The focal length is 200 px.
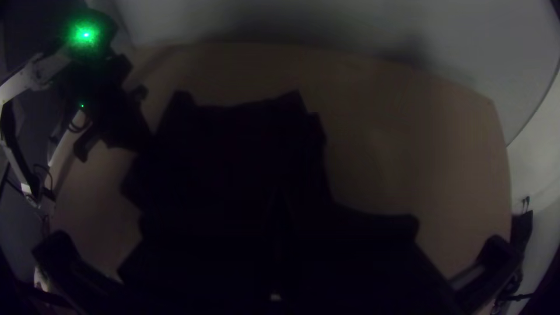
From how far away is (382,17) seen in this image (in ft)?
1.129

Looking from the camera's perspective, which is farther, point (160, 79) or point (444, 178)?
point (160, 79)

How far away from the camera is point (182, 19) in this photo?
58.7 cm

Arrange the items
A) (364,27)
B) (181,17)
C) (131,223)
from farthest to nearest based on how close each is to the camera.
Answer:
1. (181,17)
2. (364,27)
3. (131,223)

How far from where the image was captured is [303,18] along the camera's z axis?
1.438 ft

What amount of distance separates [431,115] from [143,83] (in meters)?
0.641

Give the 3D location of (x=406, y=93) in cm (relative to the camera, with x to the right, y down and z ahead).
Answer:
(19.8, -6.3, 26.5)

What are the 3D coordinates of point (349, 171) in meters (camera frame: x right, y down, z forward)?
(0.079, 0.043, 0.217)

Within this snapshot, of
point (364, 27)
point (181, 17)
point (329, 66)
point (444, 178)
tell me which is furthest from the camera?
point (181, 17)

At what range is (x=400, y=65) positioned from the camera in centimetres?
30.5

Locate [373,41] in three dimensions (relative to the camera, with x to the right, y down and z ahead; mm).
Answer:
(221, -218, 403)

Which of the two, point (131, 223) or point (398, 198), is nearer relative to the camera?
point (398, 198)

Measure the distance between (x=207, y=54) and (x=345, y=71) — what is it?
0.322 meters

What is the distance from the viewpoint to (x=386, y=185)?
198 millimetres

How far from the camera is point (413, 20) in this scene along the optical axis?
0.307m

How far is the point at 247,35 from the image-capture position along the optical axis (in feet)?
1.817

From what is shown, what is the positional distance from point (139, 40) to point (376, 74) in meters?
1.147

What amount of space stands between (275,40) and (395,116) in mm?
412

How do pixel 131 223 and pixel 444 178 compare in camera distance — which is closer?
pixel 444 178

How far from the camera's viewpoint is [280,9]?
0.438 metres

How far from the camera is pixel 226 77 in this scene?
0.361 m

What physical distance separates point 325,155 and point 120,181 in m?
0.344
